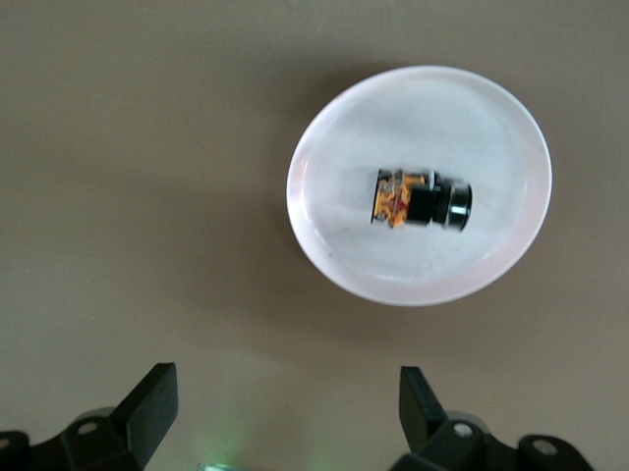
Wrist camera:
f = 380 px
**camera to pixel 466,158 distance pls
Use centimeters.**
Around 27.0 centimeters.

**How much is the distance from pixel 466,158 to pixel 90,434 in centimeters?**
Around 26.2 centimeters.

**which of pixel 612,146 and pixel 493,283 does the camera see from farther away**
Pixel 493,283.

